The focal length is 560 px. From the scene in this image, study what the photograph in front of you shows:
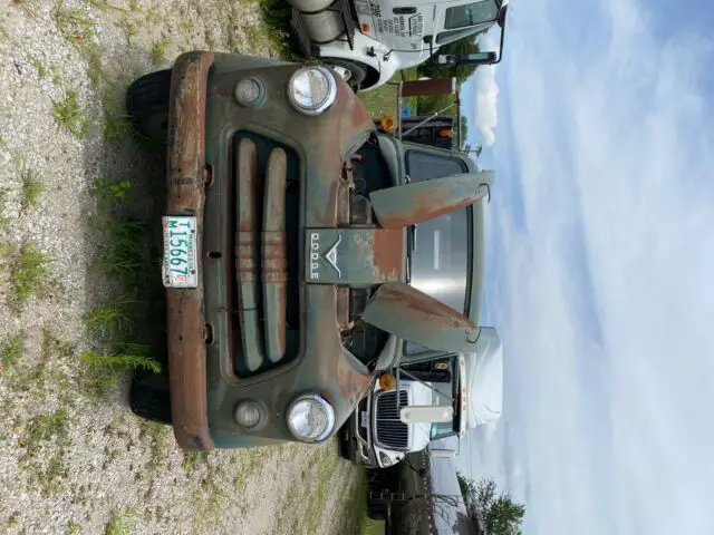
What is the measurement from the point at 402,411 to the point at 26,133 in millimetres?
4954

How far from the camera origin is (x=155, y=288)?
371 cm

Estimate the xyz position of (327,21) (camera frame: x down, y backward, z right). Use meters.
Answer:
(-2.68, -6.10, -0.32)

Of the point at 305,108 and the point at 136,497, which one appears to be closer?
the point at 305,108

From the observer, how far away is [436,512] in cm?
1089

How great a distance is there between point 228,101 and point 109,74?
3.36 ft

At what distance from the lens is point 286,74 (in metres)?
3.11

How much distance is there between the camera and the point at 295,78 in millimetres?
3078

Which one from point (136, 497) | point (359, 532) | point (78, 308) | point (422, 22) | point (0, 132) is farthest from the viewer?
point (359, 532)

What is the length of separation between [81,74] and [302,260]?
1.74m

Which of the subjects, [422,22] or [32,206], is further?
[422,22]

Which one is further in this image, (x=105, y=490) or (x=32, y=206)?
(x=105, y=490)

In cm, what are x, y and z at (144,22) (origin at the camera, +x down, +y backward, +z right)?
(-174, -396, -151)

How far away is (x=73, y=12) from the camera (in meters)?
3.22

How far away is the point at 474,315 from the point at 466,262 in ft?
1.26

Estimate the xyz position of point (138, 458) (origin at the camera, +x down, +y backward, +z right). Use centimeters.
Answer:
(131, -382, -149)

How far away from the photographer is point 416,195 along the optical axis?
127 inches

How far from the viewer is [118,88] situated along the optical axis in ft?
11.8

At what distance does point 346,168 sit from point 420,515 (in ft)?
31.3

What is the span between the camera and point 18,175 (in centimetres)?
282

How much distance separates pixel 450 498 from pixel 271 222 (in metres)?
9.88

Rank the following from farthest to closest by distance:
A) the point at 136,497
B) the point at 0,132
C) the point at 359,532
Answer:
1. the point at 359,532
2. the point at 136,497
3. the point at 0,132

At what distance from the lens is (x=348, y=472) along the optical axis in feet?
34.4
